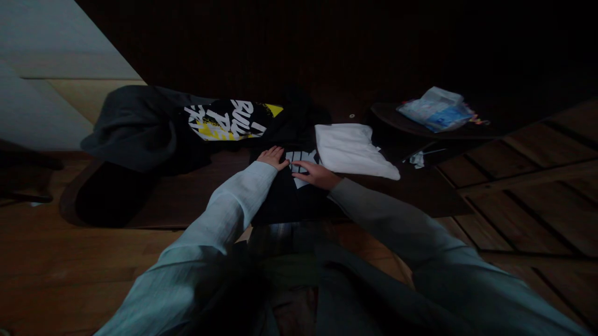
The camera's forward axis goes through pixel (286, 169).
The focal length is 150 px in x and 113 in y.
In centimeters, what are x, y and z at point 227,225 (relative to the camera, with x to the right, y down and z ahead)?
(-10.3, 13.1, 25.5)

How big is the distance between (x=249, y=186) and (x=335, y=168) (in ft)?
0.81

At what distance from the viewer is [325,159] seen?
436 mm

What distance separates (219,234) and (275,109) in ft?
1.36

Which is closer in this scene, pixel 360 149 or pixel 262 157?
pixel 262 157

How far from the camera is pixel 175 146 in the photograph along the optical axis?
1.236 ft

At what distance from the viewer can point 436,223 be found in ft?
0.81

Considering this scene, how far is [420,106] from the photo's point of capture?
1.323 ft

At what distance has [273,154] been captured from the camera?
44.1cm

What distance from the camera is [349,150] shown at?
465mm

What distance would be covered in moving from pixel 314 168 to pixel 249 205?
0.17 m

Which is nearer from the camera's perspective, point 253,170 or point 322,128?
point 253,170

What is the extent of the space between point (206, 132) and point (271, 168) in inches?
9.25

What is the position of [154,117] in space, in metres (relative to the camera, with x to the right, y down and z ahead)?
(-0.318, -0.166, 0.351)

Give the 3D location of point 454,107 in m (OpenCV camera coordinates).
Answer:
(0.424, -0.206, 0.365)

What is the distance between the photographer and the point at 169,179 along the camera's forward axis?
0.38 meters

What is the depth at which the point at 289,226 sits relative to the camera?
51.1 centimetres

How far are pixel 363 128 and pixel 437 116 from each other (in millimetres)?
209

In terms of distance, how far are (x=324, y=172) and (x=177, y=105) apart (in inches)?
17.52

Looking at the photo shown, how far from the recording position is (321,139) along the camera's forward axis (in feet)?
1.60
